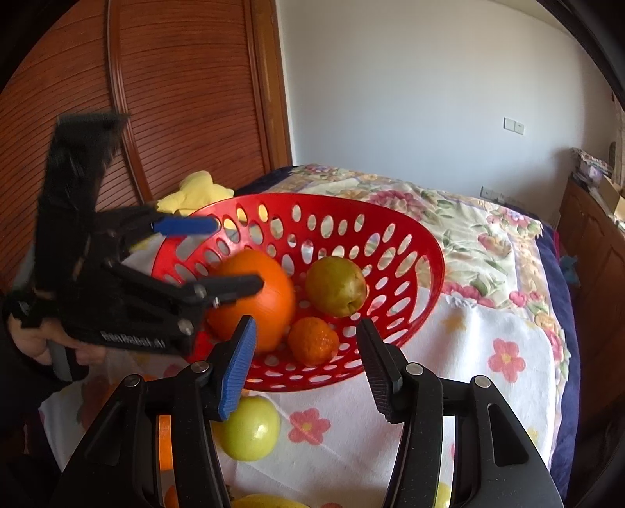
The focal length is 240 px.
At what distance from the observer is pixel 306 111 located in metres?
1.846

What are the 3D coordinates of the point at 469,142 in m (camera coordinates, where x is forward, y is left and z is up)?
(1.315, -1.198, 0.850)

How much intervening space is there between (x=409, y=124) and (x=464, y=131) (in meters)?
0.428

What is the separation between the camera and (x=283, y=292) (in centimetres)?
19.0

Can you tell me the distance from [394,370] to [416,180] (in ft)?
6.577

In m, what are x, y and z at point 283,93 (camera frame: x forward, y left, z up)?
(1.786, 0.203, 1.479)

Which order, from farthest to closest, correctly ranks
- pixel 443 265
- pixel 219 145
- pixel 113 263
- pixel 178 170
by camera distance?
1. pixel 219 145
2. pixel 178 170
3. pixel 443 265
4. pixel 113 263

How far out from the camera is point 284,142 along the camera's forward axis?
2068 mm

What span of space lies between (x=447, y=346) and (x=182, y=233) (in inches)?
10.73

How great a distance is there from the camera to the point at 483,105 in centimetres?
108.0

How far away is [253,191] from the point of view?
106.7 cm

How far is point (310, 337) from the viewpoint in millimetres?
184

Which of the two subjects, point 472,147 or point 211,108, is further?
point 472,147

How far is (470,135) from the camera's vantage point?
1276mm

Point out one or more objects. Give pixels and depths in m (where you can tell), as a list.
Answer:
- yellow plush toy [197,192]: 0.652 m
- red perforated basket [414,239]: 0.201 m
- green apple [252,427]: 0.127 m
- large orange [259,297]
- yellow-green pear [336,285]: 0.214 m
- small mandarin [314,337]: 0.184 m

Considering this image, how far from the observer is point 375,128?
65.25 inches

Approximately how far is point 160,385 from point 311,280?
18.0cm

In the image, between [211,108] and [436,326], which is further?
[211,108]
